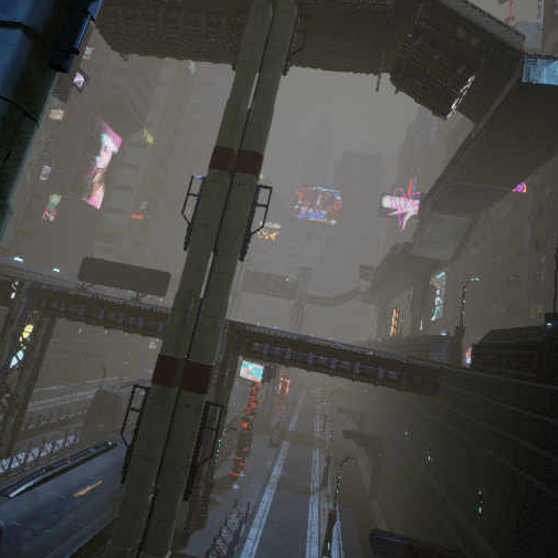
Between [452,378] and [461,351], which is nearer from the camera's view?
[452,378]

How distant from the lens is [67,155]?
57.4 m

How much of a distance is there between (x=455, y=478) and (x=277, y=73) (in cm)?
2040

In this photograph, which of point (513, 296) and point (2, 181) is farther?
point (513, 296)

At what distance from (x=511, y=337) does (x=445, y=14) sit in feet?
52.3

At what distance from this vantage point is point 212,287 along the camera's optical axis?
14.2 metres

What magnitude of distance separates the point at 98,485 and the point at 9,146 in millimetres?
17875

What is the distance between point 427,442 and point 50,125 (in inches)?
2451

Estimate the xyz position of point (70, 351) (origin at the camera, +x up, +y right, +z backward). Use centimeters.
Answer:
(-949, -2754, -4822)

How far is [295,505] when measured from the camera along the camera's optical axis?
27.0 m

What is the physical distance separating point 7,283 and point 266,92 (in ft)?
68.0

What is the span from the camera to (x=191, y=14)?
66.0 feet

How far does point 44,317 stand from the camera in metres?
25.9

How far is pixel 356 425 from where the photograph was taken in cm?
4331

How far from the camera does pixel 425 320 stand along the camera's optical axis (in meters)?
40.7

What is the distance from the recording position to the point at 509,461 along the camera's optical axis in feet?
40.0

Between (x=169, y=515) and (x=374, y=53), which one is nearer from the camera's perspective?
(x=169, y=515)

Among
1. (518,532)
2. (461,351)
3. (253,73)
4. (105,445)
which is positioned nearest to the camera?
(518,532)

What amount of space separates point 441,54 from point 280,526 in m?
29.4

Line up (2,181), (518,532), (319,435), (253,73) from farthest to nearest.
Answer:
(319,435)
(253,73)
(518,532)
(2,181)

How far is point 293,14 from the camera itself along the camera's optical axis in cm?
1627

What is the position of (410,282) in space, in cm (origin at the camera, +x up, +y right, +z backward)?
(-36, 1949, -5164)

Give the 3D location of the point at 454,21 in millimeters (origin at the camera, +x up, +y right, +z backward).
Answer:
(12952, 8840, -16877)
